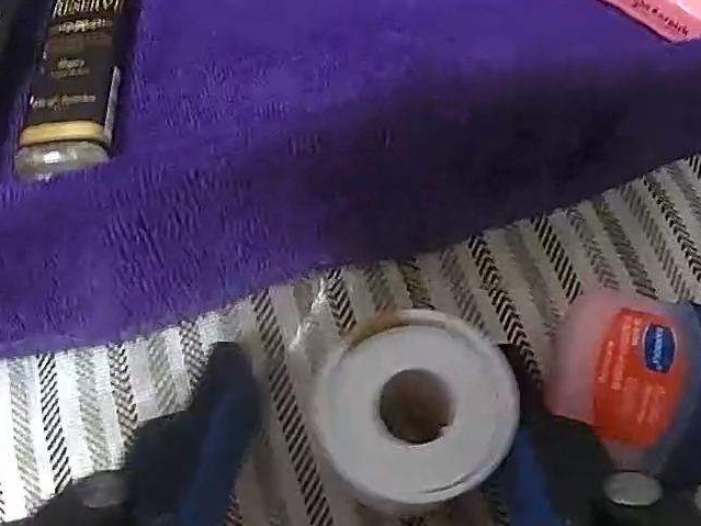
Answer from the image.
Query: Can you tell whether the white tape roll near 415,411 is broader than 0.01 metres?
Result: yes
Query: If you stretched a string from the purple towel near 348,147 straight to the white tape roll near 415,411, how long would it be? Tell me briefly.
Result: Close to 0.044 metres.
